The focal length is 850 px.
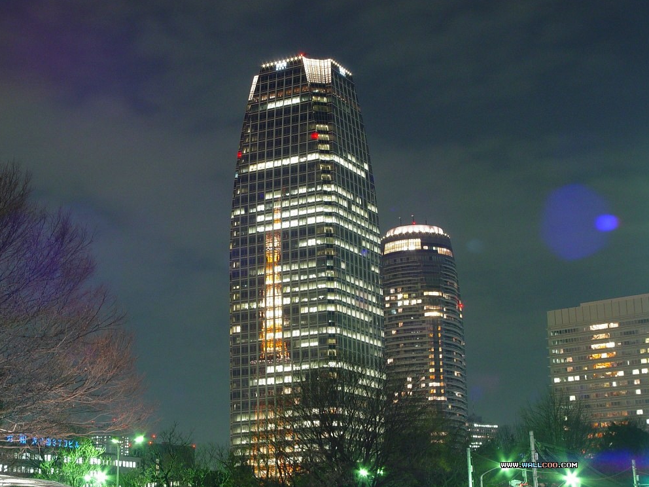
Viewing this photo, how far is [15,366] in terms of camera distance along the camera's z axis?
1247 inches

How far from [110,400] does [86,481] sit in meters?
41.3

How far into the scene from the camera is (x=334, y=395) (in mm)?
75764

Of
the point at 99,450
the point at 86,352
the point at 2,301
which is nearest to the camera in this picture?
the point at 2,301

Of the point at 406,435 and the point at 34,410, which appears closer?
the point at 34,410

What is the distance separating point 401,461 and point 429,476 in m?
6.69

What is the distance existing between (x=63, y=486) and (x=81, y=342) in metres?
9.27

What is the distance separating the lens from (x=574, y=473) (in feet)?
227

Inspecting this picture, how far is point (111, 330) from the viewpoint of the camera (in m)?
41.6

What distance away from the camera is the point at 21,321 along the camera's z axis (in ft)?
105

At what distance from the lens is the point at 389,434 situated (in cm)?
7391

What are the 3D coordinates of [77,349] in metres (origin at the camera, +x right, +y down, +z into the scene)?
(-10.71, 4.61, 36.90)

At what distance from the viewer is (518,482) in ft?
204

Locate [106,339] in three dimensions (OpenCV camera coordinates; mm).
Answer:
(-10288, 4519, 40121)

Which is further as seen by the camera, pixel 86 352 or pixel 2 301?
pixel 86 352

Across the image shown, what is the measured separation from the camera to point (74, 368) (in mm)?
35308

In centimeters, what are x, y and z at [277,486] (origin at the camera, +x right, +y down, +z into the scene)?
(-398, 2039, 7144)

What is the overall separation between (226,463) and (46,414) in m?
46.5

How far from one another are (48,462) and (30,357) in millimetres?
43126

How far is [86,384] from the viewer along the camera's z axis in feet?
116

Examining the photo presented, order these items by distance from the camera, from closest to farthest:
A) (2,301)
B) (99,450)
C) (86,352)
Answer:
1. (2,301)
2. (86,352)
3. (99,450)

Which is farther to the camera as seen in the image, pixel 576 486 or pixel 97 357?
pixel 576 486

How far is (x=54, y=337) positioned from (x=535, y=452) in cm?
3642
